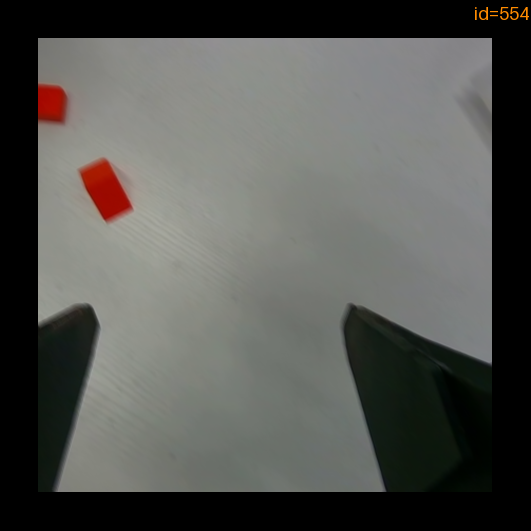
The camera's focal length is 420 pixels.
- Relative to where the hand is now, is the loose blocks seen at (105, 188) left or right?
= left
